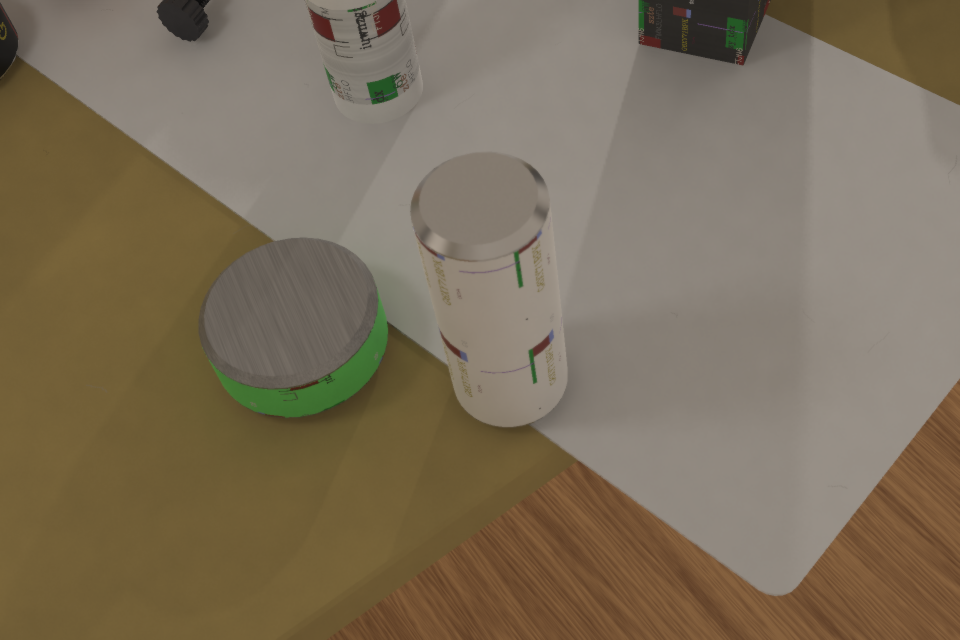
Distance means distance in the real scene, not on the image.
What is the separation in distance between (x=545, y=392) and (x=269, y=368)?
12.4 cm

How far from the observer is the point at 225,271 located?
581mm

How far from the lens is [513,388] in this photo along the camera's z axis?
524 millimetres

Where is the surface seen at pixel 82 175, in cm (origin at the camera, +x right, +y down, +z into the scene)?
(-22.0, -8.0, 67.9)

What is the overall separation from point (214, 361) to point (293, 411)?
4.2 centimetres

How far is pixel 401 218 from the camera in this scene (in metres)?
0.633

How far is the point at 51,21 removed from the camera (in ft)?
2.470

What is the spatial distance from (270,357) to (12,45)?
0.313 m

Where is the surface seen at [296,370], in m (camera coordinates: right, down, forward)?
(-0.082, 0.022, 0.545)

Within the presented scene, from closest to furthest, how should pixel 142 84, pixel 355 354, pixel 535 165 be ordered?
pixel 355 354 → pixel 535 165 → pixel 142 84

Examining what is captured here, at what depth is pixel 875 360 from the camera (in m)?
0.555

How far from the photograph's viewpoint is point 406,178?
2.126 feet

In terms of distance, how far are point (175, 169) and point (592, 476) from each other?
83.1 cm

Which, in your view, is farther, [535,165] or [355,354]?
[535,165]

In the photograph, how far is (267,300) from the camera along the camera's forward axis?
1.866 feet

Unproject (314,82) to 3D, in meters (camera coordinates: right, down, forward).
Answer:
(-0.094, -0.135, 0.697)

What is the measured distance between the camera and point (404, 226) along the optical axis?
2.066 feet

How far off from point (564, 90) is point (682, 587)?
0.786 m

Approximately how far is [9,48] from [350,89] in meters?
0.224

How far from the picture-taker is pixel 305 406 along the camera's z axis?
56.0 cm

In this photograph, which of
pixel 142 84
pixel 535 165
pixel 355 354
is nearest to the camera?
pixel 355 354
